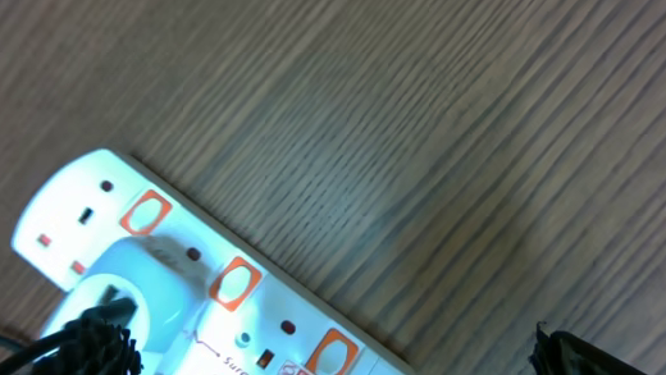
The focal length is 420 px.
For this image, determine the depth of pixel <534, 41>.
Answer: approx. 20.3cm
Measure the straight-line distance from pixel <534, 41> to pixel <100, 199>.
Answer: approx. 22.4cm
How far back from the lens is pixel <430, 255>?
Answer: approx. 20.0cm
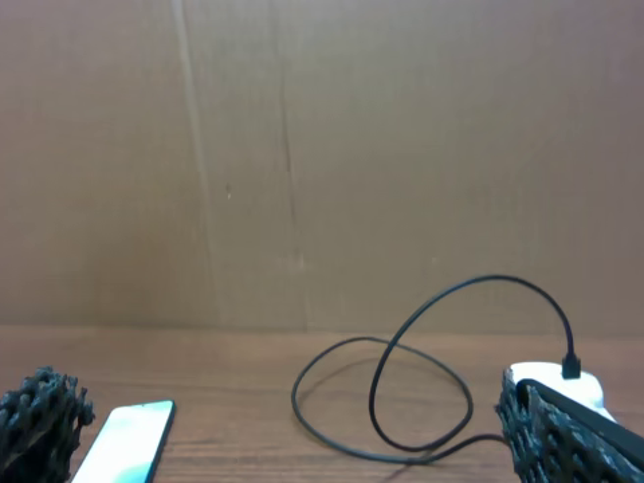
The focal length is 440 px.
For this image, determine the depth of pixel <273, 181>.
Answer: approx. 63.3cm
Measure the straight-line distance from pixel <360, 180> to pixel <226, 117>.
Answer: approx. 21.4cm
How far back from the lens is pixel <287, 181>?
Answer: approx. 62.8cm
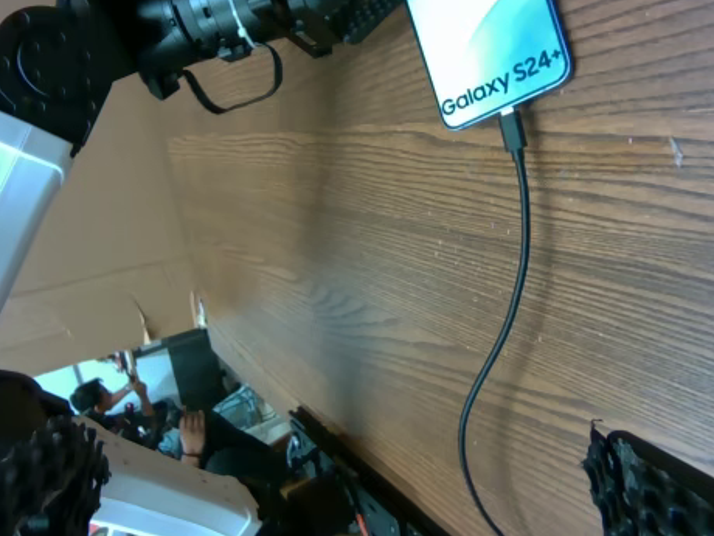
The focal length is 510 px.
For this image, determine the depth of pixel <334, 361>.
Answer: approx. 56.6cm
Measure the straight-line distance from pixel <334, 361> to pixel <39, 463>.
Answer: approx. 49.7cm
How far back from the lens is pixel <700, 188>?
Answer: approx. 21.9cm
